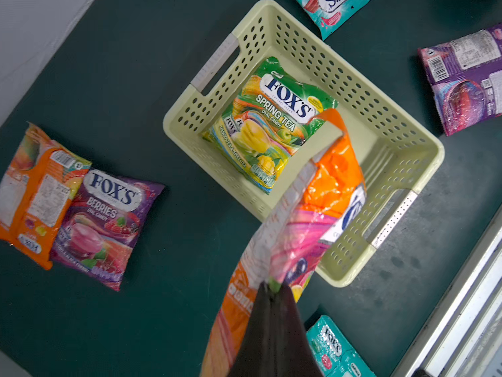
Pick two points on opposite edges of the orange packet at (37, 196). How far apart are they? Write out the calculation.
Real span: about 16.2 cm
Opposite edges: (15, 247), (61, 145)
Span in the image = sqrt((61 - 15)^2 + (247 - 145)^2) = 112 px
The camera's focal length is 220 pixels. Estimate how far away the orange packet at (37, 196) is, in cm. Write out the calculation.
Depth = focal length * real span / span in the image = 220 * 16.2 / 112 = 31.8 cm
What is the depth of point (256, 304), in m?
0.081
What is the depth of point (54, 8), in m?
0.336
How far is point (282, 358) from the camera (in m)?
0.061
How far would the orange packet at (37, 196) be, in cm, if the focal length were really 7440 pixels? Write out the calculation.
Depth = focal length * real span / span in the image = 7440 * 16.2 / 112 = 1076.1 cm
